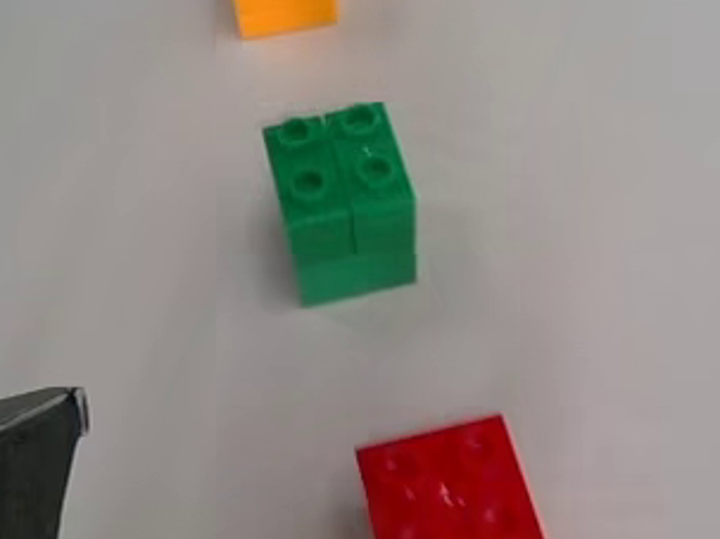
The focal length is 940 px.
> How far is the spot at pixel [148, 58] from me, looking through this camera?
The depth is 0.293 m.
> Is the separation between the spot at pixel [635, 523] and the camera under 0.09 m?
nope
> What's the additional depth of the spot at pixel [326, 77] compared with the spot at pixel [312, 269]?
0.062 m behind.
